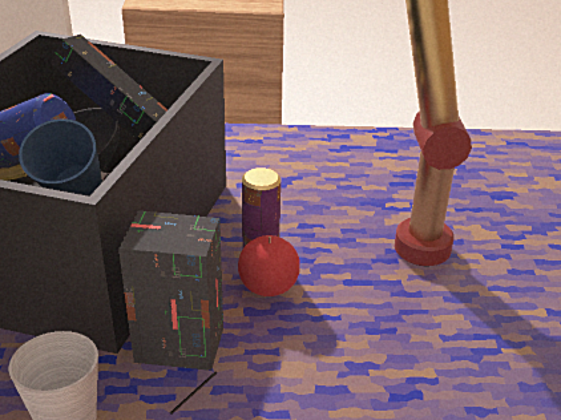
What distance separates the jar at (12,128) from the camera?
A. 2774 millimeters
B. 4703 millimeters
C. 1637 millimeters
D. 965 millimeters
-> D
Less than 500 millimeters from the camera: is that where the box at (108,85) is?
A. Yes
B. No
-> B
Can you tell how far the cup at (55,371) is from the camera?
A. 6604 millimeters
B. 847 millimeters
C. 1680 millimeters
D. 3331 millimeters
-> B
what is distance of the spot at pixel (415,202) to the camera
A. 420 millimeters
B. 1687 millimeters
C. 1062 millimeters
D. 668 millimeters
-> C
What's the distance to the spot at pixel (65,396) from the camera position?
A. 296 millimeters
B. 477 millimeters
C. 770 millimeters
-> C
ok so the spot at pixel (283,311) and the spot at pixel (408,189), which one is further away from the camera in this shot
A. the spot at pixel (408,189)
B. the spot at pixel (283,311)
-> A
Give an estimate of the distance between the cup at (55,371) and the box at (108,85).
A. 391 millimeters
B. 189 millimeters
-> A
